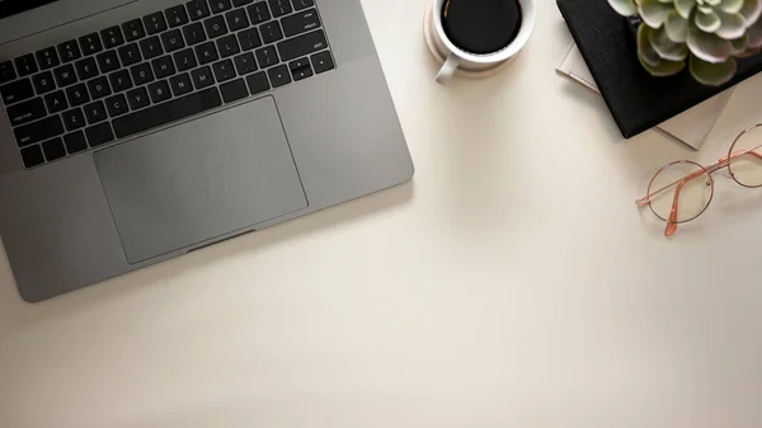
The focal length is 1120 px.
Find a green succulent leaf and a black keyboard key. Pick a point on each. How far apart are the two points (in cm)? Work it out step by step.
Green succulent leaf: at (654, 57), depth ≈ 89.4 cm
Black keyboard key: at (167, 112), depth ≈ 93.6 cm
Offset across the image ≈ 40.0 cm
Depth offset = 93.6 − 89.4 = 4.2 cm
Distance = √(offset across the image² + depth offset²) = √(40.0² + 4.2²) = 40.2 cm
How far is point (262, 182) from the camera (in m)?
0.939
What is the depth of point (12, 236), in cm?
94.7
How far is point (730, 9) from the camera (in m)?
0.840
